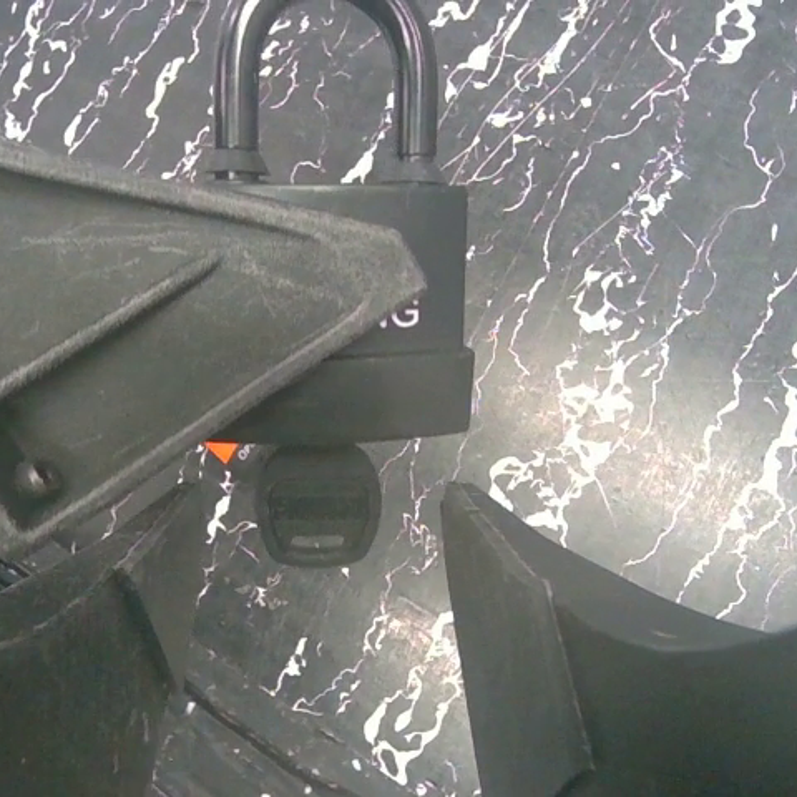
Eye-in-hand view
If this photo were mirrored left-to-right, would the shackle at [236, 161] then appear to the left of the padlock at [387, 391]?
No

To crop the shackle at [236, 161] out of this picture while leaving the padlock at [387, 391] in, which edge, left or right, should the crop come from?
Left

